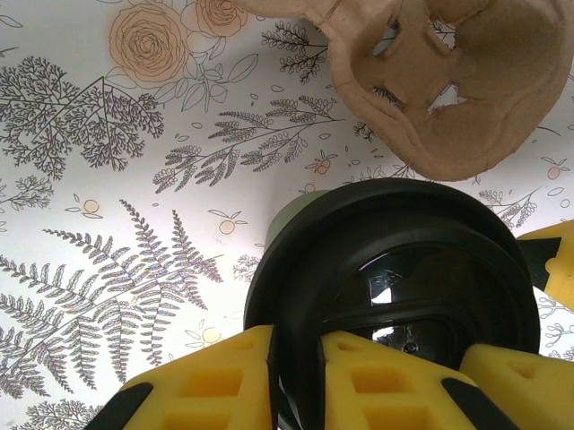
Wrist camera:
the brown pulp carrier tray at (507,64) L-R distance from jaws (inches; use signs: + is right): 4.4
the brown pulp carrier tray forward distance from tips along the gripper's pointing direction (inches): 5.1
